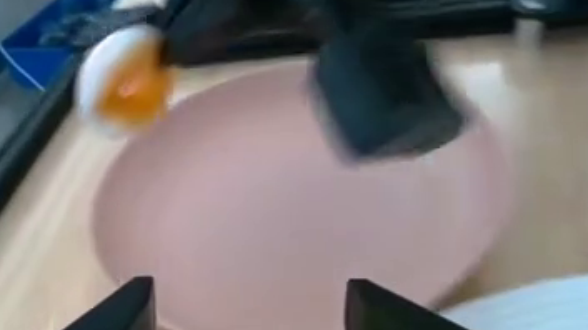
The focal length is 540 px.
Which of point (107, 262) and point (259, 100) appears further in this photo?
point (259, 100)

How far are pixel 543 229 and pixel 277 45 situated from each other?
8.58 inches

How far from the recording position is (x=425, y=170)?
0.281 m

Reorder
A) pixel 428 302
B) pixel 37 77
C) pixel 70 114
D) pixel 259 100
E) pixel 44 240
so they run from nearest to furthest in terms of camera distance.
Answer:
pixel 428 302 → pixel 44 240 → pixel 259 100 → pixel 70 114 → pixel 37 77

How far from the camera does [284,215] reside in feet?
0.890

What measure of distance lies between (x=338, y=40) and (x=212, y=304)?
13.1 cm

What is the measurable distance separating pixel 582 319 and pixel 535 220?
52 mm

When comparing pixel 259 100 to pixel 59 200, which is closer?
pixel 59 200

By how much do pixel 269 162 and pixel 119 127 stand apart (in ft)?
0.317

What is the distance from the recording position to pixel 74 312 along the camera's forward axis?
0.240 m

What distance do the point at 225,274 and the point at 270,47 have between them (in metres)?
0.198

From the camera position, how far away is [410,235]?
0.820ft

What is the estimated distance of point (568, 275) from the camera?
22.5 cm

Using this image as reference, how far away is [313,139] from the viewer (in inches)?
12.35

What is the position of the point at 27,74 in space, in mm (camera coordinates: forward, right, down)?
(2276, -1178, -409)

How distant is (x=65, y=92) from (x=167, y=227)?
0.174 meters

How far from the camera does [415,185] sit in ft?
0.900

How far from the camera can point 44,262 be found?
0.267 m

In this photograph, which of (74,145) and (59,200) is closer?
(59,200)

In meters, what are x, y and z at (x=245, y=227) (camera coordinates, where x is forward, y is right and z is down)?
(0.268, -0.025, 0.031)

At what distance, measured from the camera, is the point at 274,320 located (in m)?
0.223

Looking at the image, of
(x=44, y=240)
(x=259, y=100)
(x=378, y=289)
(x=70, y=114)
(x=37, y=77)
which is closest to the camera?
(x=378, y=289)

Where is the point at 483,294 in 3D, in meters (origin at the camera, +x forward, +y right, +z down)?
(0.223, 0.074, 0.051)
